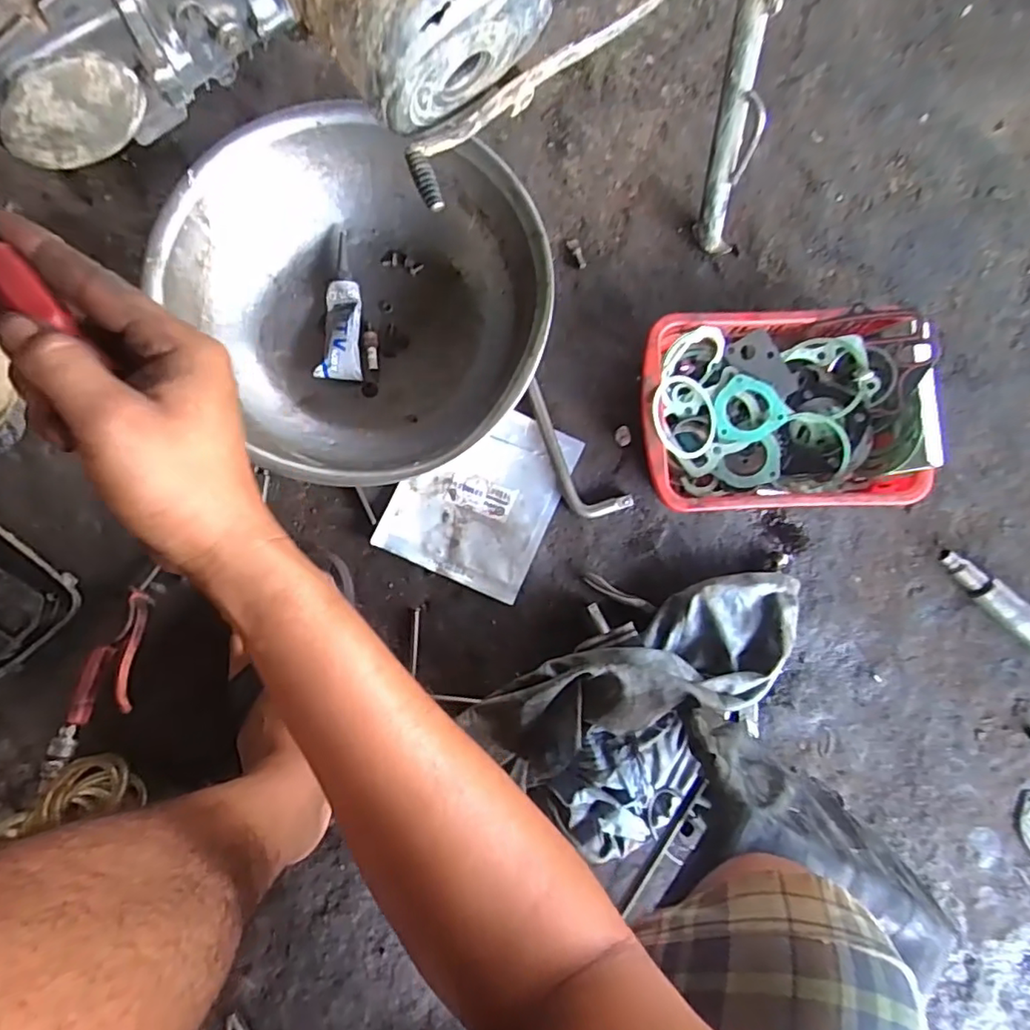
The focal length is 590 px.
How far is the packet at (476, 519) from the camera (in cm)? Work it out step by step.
Opposite edges: (514, 410), (440, 575)
True size ~ 19.0 cm
Size in the image = sqrt((514 - 440)**2 + (575 - 410)**2) = 181 px
Distance = focal length * true size / size in the image = 590 * 19.0 / 181 = 61.9 cm
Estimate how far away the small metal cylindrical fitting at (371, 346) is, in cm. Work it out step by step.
Opposite edges: (368, 325), (369, 374)
True size ~ 5.3 cm
Size in the image = sqrt((369 - 368)**2 + (374 - 325)**2) = 49 px
Distance = focal length * true size / size in the image = 590 * 5.3 / 49 = 63.8 cm
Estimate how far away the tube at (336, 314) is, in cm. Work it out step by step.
Opposite edges: (338, 230), (337, 381)
True size ~ 16.1 cm
Size in the image = sqrt((338 - 337)**2 + (381 - 230)**2) = 151 px
Distance = focal length * true size / size in the image = 590 * 16.1 / 151 = 62.9 cm
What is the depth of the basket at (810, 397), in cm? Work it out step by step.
Opposite edges: (640, 412), (939, 403)
True size ~ 29.3 cm
Size in the image = sqrt((939 - 640)**2 + (412 - 403)**2) = 299 px
Distance = focal length * true size / size in the image = 590 * 29.3 / 299 = 57.8 cm
